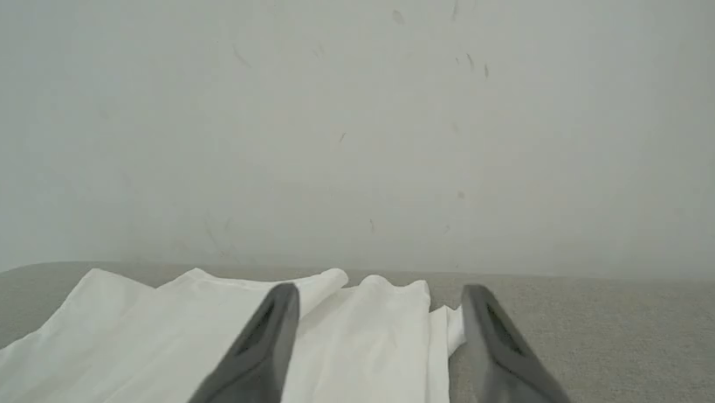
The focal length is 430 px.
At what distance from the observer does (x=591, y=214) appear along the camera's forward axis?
53.8 centimetres

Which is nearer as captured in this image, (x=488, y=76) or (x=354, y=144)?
(x=488, y=76)

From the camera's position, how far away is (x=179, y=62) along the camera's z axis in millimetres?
579

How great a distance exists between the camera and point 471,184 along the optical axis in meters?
0.56

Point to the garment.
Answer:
(176, 400)

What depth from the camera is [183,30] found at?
1.834 feet

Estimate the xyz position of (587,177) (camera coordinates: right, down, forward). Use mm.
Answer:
(283, -29, 520)

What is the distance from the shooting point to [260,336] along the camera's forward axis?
0.303 feet

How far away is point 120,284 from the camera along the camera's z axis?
49.7 centimetres

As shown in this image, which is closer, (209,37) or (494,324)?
(494,324)

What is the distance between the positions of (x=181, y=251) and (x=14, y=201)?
1.009ft

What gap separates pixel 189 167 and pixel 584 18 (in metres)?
0.54

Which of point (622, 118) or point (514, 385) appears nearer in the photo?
point (514, 385)

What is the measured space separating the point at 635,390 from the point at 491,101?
33.9 centimetres

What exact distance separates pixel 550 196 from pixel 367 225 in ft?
0.82

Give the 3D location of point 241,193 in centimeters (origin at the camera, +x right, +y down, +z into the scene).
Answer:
(-17.0, -0.9, 64.6)

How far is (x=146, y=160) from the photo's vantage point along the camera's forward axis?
0.66 meters

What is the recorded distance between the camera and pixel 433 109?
52.9 cm
